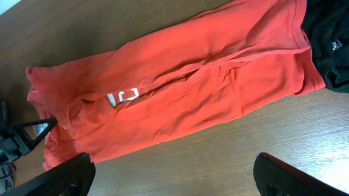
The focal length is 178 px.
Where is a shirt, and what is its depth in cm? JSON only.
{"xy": [174, 93], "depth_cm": 38.0}
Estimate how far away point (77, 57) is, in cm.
45.6
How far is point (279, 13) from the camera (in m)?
0.314
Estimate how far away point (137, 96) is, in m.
0.405
